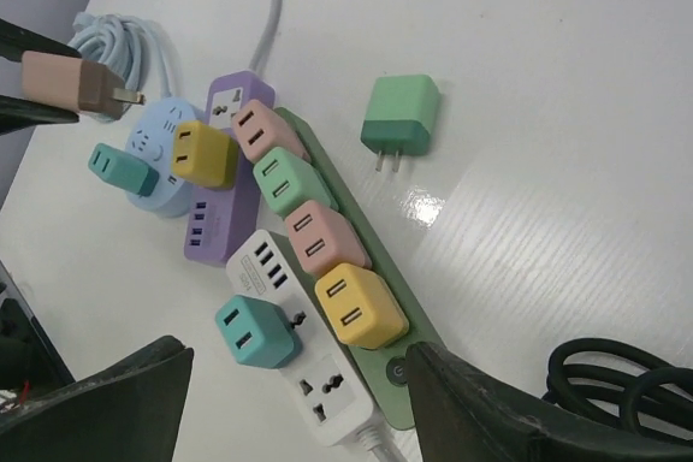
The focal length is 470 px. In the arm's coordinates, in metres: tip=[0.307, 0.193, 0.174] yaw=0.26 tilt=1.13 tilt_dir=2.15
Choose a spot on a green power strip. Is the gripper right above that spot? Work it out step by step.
Green power strip: at (381, 366)
Where the gripper would land: (455, 353)
Gap right in the image: about -0.036 m
Gap up in the image: about -0.008 m
Image right, in the arm's axes = (cos(yaw), sin(yaw)) = (cos(0.26), sin(0.26)) = (0.966, 0.257)
Image up, in the arm's axes = (-sin(yaw), cos(yaw)) = (-0.257, 0.966)
Move = gap right * image right + gap up * image up = -0.036 * (0.966, 0.257) + (-0.008) * (-0.257, 0.966) = (-0.033, -0.017) m
Goal = tip + move = (0.307, 0.193) + (-0.033, -0.017) = (0.274, 0.176) m
Length of the move = sqrt((-0.033)^2 + (-0.017)^2) = 0.037 m
Lined up (within 0.02 m)? 0.037 >= 0.02, so no
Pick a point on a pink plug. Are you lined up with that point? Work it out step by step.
Pink plug: at (261, 131)
Where the gripper would land: (455, 353)
Gap right in the image: about -0.093 m
Gap up in the image: about 0.139 m
Image right, in the arm's axes = (cos(yaw), sin(yaw)) = (cos(0.26), sin(0.26)) = (0.966, 0.257)
Image up, in the arm's axes = (-sin(yaw), cos(yaw)) = (-0.257, 0.966)
Move = gap right * image right + gap up * image up = -0.093 * (0.966, 0.257) + 0.139 * (-0.257, 0.966) = (-0.126, 0.110) m
Goal = tip + move = (0.307, 0.193) + (-0.126, 0.110) = (0.181, 0.303) m
Length of the move = sqrt((-0.126)^2 + 0.110^2) = 0.167 m
Lined up (within 0.02 m)? 0.167 >= 0.02, so no
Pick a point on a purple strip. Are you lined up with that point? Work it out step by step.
Purple strip: at (224, 215)
Where the gripper would land: (455, 353)
Gap right in the image: about -0.167 m
Gap up in the image: about 0.109 m
Image right, in the arm's axes = (cos(yaw), sin(yaw)) = (cos(0.26), sin(0.26)) = (0.966, 0.257)
Image up, in the arm's axes = (-sin(yaw), cos(yaw)) = (-0.257, 0.966)
Move = gap right * image right + gap up * image up = -0.167 * (0.966, 0.257) + 0.109 * (-0.257, 0.966) = (-0.189, 0.062) m
Goal = tip + move = (0.307, 0.193) + (-0.189, 0.062) = (0.118, 0.255) m
Length of the move = sqrt((-0.189)^2 + 0.062^2) = 0.199 m
Lined up (within 0.02 m)? 0.199 >= 0.02, so no
